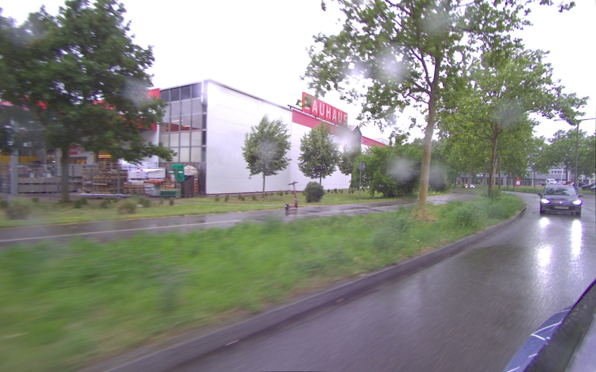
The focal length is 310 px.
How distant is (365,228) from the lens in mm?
8471

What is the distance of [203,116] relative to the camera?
24463mm

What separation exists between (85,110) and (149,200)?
26.9 feet

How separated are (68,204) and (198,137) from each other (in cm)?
1124

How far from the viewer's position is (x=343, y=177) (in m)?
46.8

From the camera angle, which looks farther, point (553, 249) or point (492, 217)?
point (492, 217)

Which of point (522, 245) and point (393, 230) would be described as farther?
point (522, 245)

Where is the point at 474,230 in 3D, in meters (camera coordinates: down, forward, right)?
(1.35, 8.99, 5.25)

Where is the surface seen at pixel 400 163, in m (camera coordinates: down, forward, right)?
(-1.51, 25.12, 8.71)

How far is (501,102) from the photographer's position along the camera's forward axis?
19307mm

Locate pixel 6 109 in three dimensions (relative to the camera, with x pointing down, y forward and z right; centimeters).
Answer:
(-272, 1198, -1116)

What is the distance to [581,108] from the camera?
18.8 metres

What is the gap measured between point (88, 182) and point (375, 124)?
20228 millimetres

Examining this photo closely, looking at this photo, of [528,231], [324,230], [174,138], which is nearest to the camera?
[324,230]

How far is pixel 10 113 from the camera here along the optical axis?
476 inches

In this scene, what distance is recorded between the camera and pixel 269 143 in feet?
74.9

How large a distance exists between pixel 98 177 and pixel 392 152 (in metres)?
22.7

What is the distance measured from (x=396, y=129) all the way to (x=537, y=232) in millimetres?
6452

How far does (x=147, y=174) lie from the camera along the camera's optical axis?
25.3 meters

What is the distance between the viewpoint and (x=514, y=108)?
22.5 m

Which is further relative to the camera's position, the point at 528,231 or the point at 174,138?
the point at 174,138

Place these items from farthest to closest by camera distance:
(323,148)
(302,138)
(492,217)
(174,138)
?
(302,138)
(323,148)
(174,138)
(492,217)

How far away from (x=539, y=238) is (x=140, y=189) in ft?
71.4
